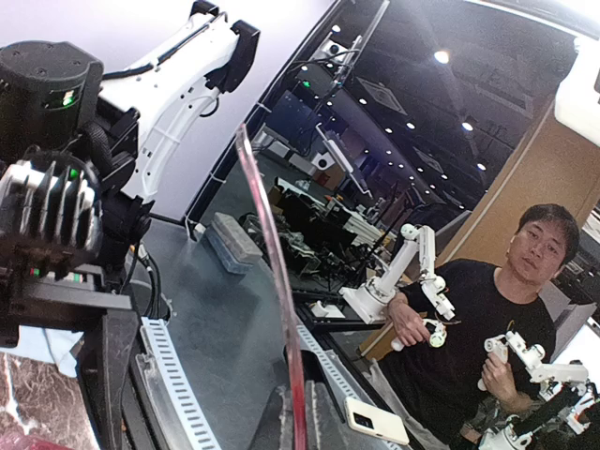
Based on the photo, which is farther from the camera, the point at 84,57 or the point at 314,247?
the point at 314,247

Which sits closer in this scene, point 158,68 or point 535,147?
point 158,68

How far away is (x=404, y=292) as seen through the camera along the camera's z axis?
3.040 feet

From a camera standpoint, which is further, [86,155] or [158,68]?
[158,68]

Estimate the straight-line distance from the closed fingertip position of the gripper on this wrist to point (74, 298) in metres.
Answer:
0.118

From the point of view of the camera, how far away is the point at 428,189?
4.610m

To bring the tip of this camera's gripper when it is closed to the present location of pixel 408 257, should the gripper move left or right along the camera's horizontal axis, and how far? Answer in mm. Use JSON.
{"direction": "right", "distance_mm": 333}

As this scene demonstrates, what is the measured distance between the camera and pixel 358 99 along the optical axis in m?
4.700

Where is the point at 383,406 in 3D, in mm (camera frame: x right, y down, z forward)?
(206, 403, 625)

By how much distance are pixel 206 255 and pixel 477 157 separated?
440.9 centimetres

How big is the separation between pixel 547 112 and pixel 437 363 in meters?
1.549

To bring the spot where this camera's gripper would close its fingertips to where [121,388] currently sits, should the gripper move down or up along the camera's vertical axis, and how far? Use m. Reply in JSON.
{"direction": "down", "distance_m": 0.029}

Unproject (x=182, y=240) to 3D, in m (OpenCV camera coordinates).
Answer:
(-0.256, 0.033, 0.723)

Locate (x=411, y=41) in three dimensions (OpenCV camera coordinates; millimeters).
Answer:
(1308, -2025, 2972)

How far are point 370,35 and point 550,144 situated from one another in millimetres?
1435

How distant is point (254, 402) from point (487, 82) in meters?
3.454

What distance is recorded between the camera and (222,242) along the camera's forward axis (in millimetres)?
767

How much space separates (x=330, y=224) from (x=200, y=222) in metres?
2.737

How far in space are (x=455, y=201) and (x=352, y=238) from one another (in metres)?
1.972

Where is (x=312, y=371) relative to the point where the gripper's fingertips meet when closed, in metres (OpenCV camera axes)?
(0.035, 0.211, 0.455)

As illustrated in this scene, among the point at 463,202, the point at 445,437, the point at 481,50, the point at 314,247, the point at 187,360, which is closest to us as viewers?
the point at 187,360

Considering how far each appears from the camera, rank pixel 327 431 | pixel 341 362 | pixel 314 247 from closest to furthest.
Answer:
pixel 327 431 → pixel 341 362 → pixel 314 247

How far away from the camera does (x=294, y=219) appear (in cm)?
356.5

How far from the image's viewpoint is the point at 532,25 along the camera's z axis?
1645 millimetres

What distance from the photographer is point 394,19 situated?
2.829m

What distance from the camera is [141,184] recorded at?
414 mm

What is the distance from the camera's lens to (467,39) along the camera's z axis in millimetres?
2347
